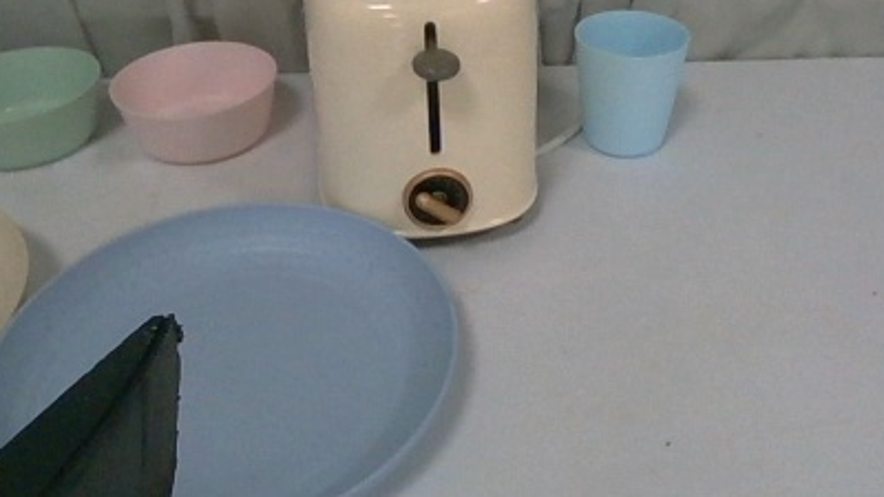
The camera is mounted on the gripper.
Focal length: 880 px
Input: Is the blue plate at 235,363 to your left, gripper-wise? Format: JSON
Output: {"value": true}
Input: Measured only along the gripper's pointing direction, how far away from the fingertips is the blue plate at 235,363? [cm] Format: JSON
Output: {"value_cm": 24.8}
